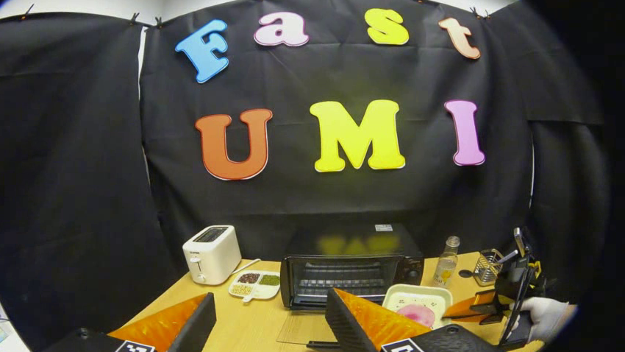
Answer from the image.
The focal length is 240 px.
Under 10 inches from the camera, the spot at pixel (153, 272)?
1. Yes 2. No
2.
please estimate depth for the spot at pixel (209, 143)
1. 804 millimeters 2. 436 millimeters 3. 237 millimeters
1.
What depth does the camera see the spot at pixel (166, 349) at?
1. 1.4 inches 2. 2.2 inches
2.
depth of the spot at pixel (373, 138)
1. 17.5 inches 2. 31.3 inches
2.
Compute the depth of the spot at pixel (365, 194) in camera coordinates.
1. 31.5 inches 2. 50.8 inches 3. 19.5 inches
1.
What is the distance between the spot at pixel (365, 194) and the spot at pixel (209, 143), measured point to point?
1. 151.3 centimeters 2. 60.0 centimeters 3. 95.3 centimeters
2.
